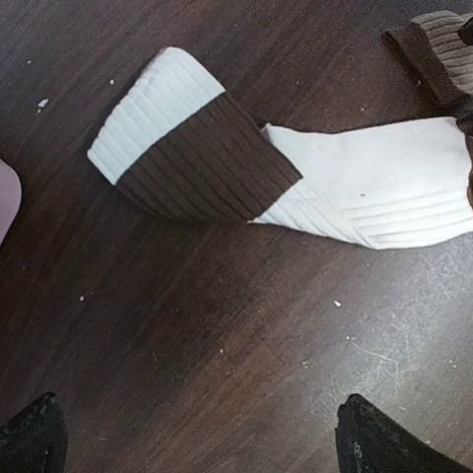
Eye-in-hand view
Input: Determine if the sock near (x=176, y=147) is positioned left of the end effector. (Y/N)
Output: Y
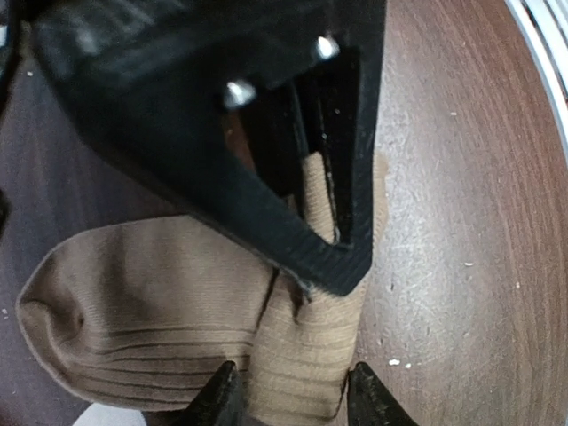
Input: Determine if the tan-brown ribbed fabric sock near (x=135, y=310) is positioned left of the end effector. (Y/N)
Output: Y
